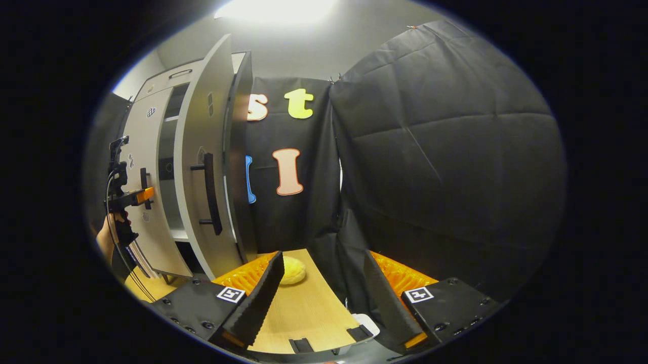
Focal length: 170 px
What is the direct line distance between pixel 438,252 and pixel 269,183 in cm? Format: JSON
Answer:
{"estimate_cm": 93.6}
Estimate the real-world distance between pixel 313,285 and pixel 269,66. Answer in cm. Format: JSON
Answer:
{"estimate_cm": 162.6}
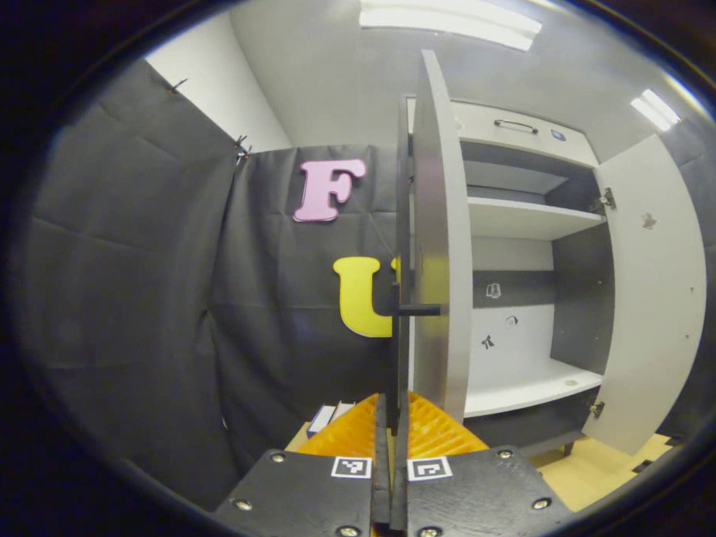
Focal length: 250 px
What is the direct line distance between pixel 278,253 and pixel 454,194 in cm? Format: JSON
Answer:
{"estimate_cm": 80.3}
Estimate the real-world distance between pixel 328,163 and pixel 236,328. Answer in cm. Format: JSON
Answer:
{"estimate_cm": 79.2}
